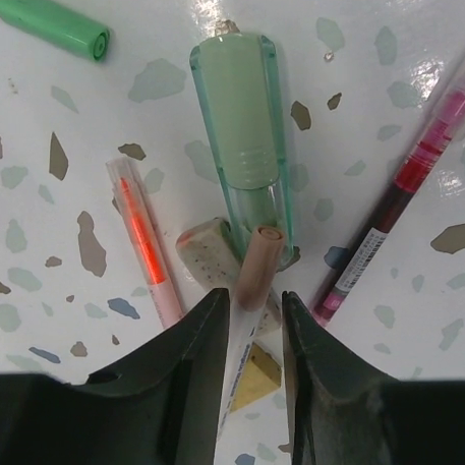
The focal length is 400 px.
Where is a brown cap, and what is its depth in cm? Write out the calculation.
Location: (258, 257)
Edge pixels: (245, 310), (272, 227)
Apparent size = √((272 − 245)² + (310 − 227)²) = 87 px
Actual size ≈ 3.3 cm
Distance = focal length × actual size / apparent size = 400 × 3.3 / 87 = 15.2 cm
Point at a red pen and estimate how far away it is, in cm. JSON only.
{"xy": [407, 188], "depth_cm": 13.9}
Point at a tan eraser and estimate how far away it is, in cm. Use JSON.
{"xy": [205, 251], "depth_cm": 15.4}
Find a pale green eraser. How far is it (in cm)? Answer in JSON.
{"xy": [241, 127], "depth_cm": 12.8}
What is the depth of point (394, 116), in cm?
13.7
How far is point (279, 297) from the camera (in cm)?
17.5
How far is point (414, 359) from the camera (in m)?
0.185
